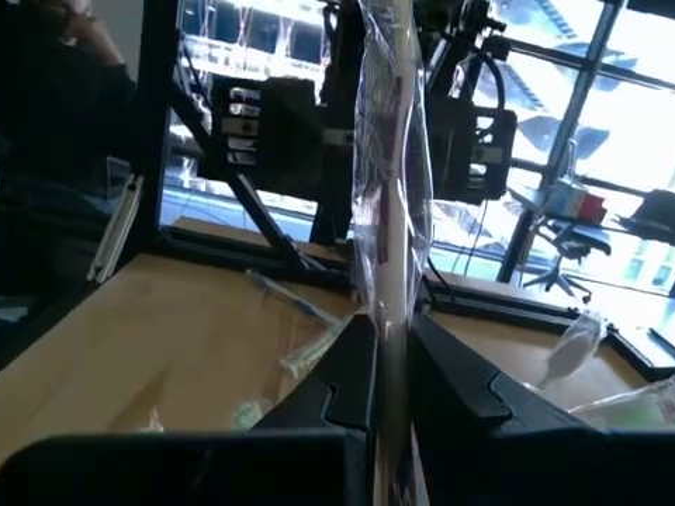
**Question:** Determine whether the spot at pixel <404, 35> is positioned farther from the camera than the spot at pixel <20, 408>.
**Answer:** No.

**Question:** For this image, is the camera closer to the spot at pixel <390, 173> or not, when compared with the spot at pixel <18, 384>?
**Answer:** Yes.

**Question:** How far from the spot at pixel <210, 325> is the spot at pixel <179, 304> (centimeters)? Just the number.
**Answer:** 5.5

**Question:** depth from camera for the spot at pixel <377, 371>
I need it in centimeters. Just the number.
**Answer:** 8.8

**Question:** how far between the spot at pixel <377, 371> and the spot at pixel <20, 408>
I need it in centimeters. Just the number.
**Answer:** 36.6

**Question:** What's the camera's distance to the spot at pixel <210, 325> (centimeters)? Just the number.
**Answer:** 50.9

**Question:** depth from camera for the spot at pixel <179, 304>
I need it in centimeters. Just the number.
**Answer:** 53.6

